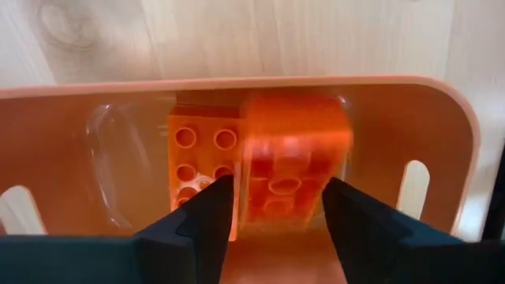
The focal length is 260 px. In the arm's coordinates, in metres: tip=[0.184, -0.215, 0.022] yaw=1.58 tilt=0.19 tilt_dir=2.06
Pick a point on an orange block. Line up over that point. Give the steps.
Orange block: at (203, 126)
Where the gripper would land: (278, 188)
Offset right in the image: about -0.030 m
Offset up in the image: about 0.028 m
Image right, in the arm's axes = (cos(yaw), sin(yaw)) = (cos(1.58), sin(1.58)) = (-0.009, 1.000)
Image up, in the arm's axes = (-sin(yaw), cos(yaw)) = (-1.000, -0.009)
Move = offset right * image right + offset up * image up = -0.030 * (-0.009, 1.000) + 0.028 * (-1.000, -0.009) = (-0.028, -0.030) m
Goal = tip + move = (0.184, -0.215) + (-0.028, -0.030) = (0.156, -0.245) m
Length of the move = sqrt((-0.028)^2 + (-0.030)^2) = 0.041 m
Lined up already (within 0.02 m)? 0.041 >= 0.02, so no
